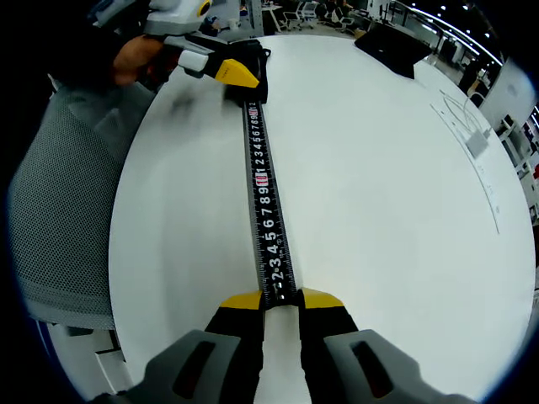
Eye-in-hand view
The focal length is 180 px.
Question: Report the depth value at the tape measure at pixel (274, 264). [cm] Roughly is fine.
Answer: 12 centimeters or so.

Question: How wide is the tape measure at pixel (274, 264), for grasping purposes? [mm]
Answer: Approximately 23 millimeters.

